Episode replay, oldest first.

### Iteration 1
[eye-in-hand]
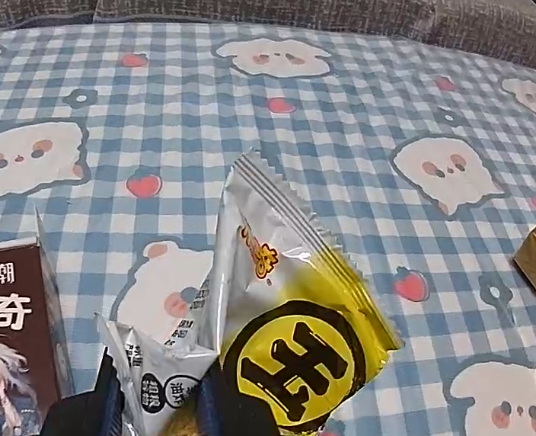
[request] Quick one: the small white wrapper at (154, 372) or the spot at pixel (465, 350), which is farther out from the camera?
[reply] spot at pixel (465, 350)
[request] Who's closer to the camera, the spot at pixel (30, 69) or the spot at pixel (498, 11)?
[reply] spot at pixel (30, 69)
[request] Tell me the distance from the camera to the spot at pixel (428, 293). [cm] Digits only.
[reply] 28.3
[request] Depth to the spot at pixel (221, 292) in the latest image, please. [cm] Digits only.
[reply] 11.2

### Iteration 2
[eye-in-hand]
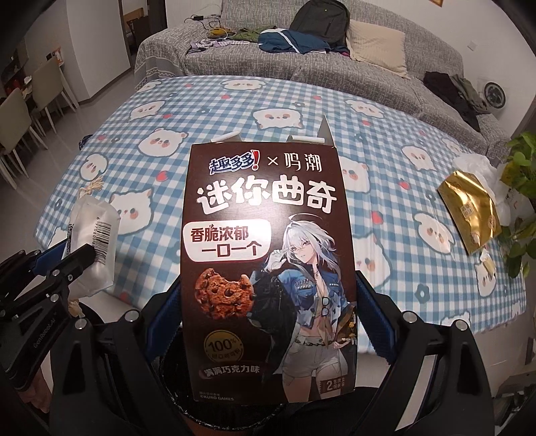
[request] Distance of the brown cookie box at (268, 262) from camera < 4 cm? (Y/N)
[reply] N
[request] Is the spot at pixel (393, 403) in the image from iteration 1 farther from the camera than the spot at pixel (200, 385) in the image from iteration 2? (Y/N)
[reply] Y
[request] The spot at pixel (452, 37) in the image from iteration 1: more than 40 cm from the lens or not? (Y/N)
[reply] Y

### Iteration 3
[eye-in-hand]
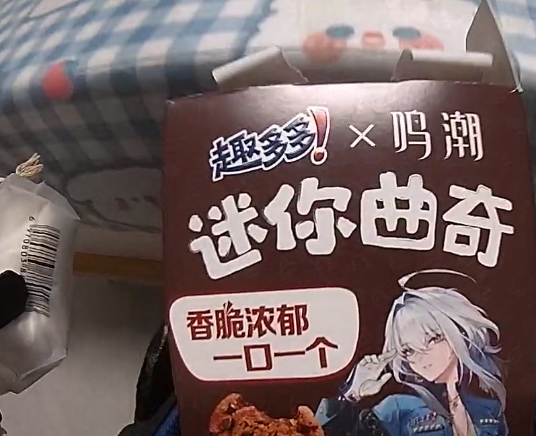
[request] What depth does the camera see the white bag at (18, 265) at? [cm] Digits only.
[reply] 15.3
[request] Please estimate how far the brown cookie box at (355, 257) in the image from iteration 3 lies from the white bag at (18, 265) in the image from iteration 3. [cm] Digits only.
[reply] 14.2
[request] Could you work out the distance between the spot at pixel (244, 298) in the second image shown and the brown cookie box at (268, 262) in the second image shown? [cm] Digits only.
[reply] 2.1
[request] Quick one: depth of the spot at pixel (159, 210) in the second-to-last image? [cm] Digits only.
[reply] 26.2
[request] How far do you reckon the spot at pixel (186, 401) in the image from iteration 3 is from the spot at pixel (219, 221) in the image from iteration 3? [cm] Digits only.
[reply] 4.3
